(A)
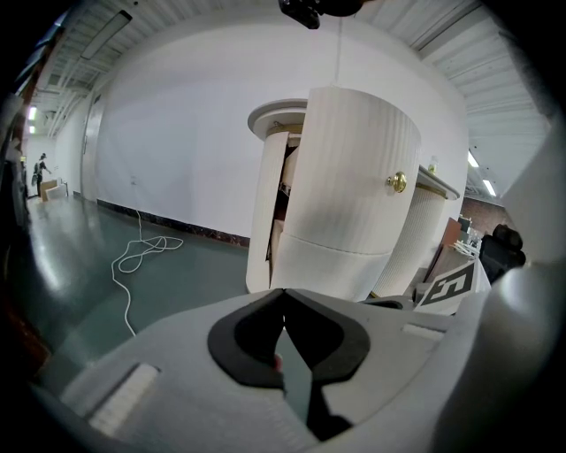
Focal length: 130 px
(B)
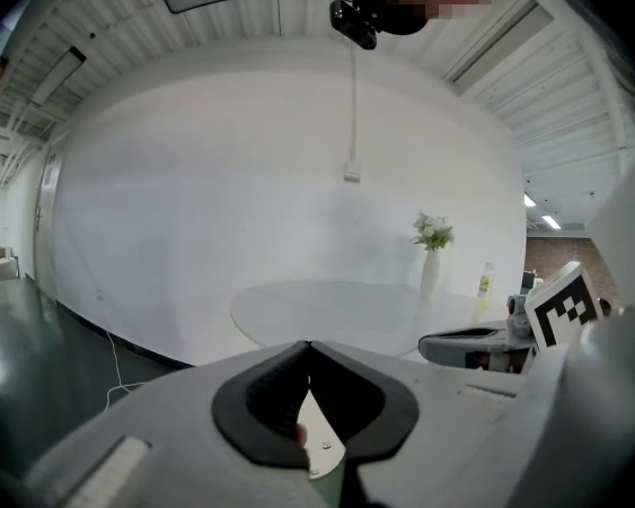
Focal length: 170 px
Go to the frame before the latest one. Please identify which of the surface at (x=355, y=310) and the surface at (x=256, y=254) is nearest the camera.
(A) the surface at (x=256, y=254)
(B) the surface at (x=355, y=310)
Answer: (B) the surface at (x=355, y=310)
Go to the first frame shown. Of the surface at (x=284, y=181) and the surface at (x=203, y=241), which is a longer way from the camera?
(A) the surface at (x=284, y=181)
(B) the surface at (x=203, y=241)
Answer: (B) the surface at (x=203, y=241)
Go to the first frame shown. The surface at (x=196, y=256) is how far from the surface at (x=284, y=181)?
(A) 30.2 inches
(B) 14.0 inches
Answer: (A) 30.2 inches
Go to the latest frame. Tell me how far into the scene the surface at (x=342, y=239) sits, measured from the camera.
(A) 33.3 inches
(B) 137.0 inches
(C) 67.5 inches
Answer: (A) 33.3 inches
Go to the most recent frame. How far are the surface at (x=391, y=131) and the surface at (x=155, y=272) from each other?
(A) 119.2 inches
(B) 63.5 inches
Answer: (B) 63.5 inches
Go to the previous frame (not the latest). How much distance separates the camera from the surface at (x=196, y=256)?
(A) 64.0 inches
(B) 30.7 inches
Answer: (B) 30.7 inches
